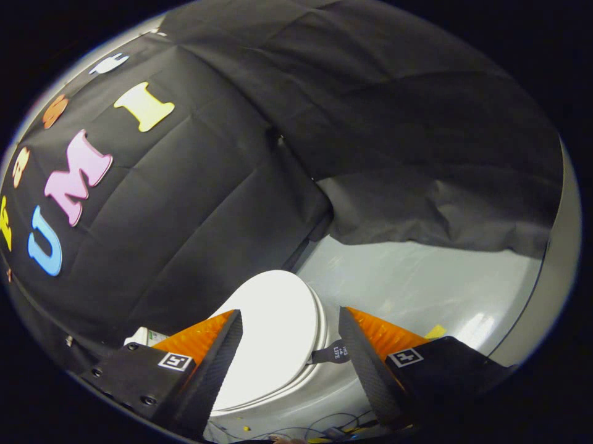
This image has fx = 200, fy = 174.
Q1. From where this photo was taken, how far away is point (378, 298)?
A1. approximately 588 millimetres

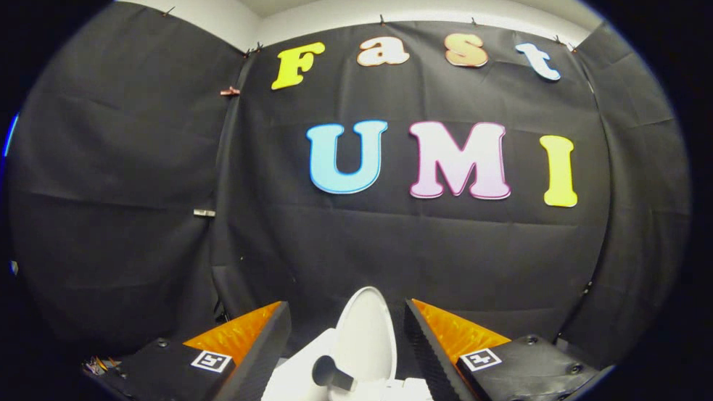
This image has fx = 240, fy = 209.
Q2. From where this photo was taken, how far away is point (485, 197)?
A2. approximately 693 millimetres

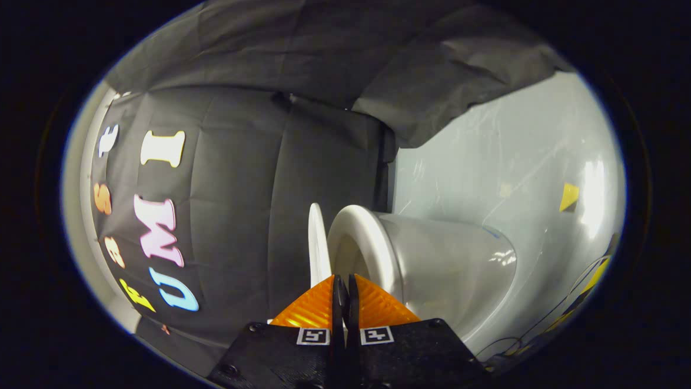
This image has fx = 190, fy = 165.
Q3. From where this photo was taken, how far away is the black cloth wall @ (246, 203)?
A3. approximately 636 millimetres

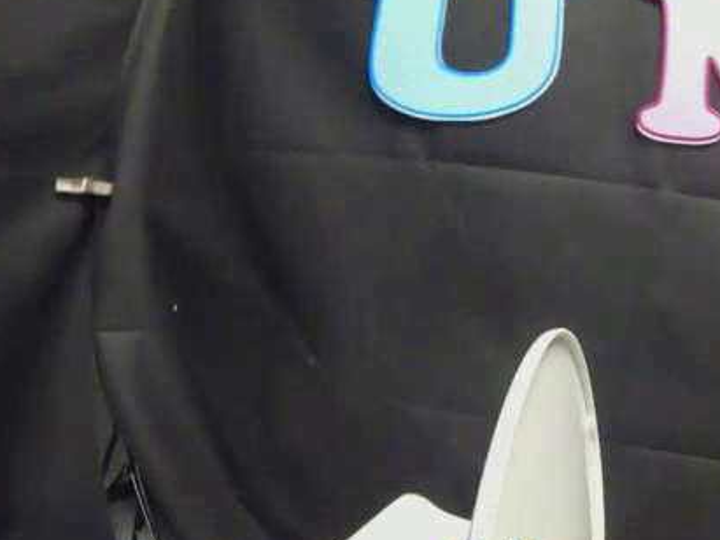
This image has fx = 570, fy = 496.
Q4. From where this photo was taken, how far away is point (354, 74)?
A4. approximately 800 millimetres

